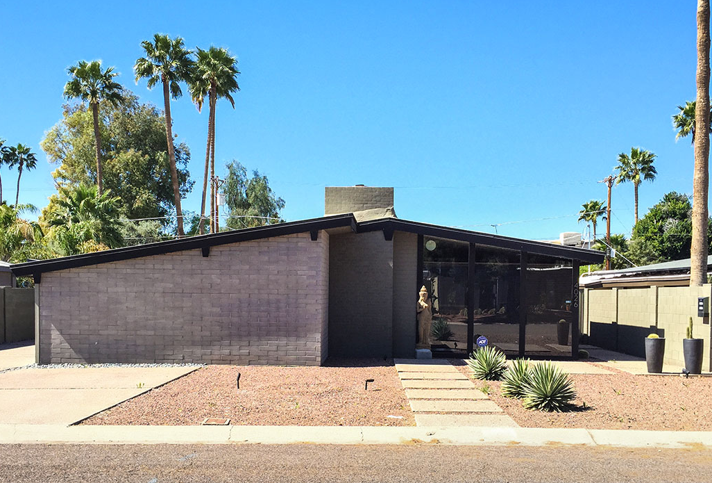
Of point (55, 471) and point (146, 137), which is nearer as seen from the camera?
point (55, 471)

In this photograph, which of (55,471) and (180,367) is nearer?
(55,471)

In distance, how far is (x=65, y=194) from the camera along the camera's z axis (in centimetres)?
2679

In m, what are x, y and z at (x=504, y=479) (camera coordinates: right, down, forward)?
(1.48, 2.38, 6.02)

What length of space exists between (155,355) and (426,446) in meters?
8.34

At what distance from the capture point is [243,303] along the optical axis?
44.9 ft

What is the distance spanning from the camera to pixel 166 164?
42.6m

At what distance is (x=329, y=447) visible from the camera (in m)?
7.28

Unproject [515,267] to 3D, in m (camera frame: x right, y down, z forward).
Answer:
(4.06, 0.67, 15.31)

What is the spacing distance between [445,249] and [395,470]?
9.58 metres

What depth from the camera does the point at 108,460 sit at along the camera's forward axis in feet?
21.9

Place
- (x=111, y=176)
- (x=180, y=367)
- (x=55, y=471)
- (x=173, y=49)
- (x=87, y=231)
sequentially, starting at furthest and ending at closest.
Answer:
(x=111, y=176), (x=173, y=49), (x=87, y=231), (x=180, y=367), (x=55, y=471)

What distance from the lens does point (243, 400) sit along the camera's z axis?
9.69 meters

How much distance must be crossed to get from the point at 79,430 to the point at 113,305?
617cm

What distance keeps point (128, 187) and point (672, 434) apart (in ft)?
128

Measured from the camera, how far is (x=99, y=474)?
616cm

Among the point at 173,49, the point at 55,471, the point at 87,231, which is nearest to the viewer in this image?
the point at 55,471

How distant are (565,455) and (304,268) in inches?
310

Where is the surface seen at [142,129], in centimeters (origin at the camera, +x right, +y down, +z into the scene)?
(-1488, -780, 4239)

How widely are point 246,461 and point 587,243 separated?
42.8 m

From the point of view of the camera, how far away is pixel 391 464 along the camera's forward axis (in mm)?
6547

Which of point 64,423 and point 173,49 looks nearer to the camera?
point 64,423

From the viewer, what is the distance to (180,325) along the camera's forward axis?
13.7m
